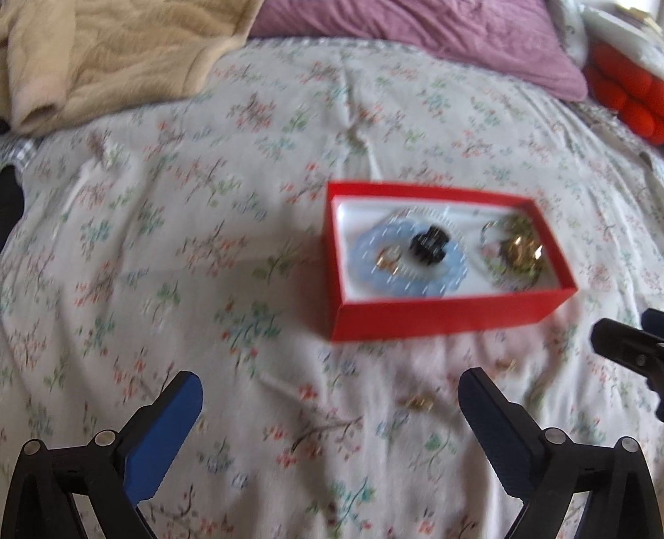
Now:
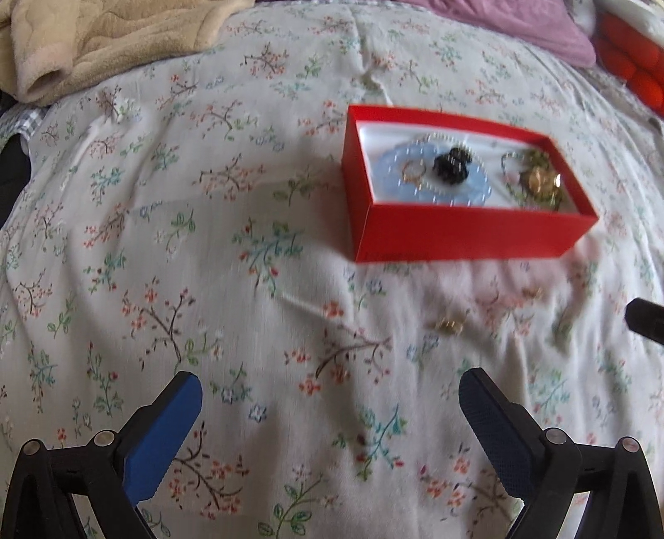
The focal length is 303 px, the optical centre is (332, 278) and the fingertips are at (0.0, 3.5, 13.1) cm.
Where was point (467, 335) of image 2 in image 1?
[437, 411]
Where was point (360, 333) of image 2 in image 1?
[333, 414]
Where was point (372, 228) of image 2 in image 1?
[344, 320]
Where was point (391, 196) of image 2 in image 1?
[363, 286]
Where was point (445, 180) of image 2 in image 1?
[422, 261]
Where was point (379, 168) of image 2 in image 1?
[355, 252]
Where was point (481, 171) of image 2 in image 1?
[459, 248]
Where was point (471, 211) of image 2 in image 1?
[442, 302]
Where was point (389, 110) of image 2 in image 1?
[369, 185]
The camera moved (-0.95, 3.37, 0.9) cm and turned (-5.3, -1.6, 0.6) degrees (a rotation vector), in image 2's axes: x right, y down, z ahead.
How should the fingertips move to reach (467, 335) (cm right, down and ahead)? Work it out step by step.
In image 1: (437, 411)
Lens distortion: too large to triangulate
Depth ≈ 17.0 cm
Right of the camera ≈ 8.2 cm
Down from the camera ≈ 3.5 cm
Offset = (right, down, depth) - fingertips = (8.2, 3.5, 17.0) - (0.0, 3.5, 13.1) = (8.2, 0.0, 3.9) cm
Between the fingers? no
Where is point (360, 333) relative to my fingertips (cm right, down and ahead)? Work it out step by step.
In image 1: (333, 414)
Lens distortion: too large to triangulate
Depth ≈ 16.6 cm
Right of the camera = (x - centre x) * depth / focal length = (360 - 332) * 16.6 / 303 = 1.5 cm
Down from the camera = (y - centre y) * depth / focal length = (333 - 278) * 16.6 / 303 = 3.0 cm
Offset = (right, down, depth) - fingertips = (1.5, 3.0, 16.6) - (0.0, 3.5, 13.1) = (1.5, -0.5, 3.5) cm
Between the fingers? no
